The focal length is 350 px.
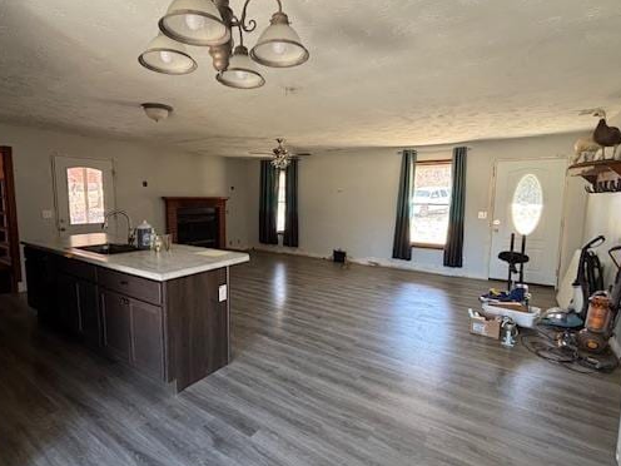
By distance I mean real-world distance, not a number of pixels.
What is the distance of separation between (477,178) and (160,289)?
5677mm

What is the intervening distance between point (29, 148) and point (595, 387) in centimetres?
699

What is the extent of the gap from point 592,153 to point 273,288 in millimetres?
4332

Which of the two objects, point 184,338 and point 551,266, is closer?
point 184,338

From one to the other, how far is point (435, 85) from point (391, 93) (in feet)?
1.24

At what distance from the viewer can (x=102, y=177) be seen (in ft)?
18.7

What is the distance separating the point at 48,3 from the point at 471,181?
20.3ft

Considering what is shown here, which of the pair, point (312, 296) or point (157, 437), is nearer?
point (157, 437)

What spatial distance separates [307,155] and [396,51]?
5.66 metres

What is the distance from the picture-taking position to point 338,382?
273cm

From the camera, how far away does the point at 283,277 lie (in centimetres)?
612

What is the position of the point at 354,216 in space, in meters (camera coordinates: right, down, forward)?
(0.92, -0.36, 7.54)

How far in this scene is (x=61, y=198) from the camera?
518 centimetres

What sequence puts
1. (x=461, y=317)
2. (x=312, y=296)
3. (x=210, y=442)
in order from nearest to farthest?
1. (x=210, y=442)
2. (x=461, y=317)
3. (x=312, y=296)

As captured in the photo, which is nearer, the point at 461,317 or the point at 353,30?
the point at 353,30

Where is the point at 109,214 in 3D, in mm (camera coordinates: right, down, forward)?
(-3388, -302, 5588)

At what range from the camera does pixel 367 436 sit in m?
2.13

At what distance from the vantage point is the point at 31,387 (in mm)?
2436

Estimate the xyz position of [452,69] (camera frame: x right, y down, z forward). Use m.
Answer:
(1.04, -1.21, 2.65)

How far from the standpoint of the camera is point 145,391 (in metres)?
2.47

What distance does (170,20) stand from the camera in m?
1.23

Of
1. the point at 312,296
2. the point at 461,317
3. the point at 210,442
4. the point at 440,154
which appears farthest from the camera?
the point at 440,154

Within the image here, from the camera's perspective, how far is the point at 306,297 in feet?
16.2
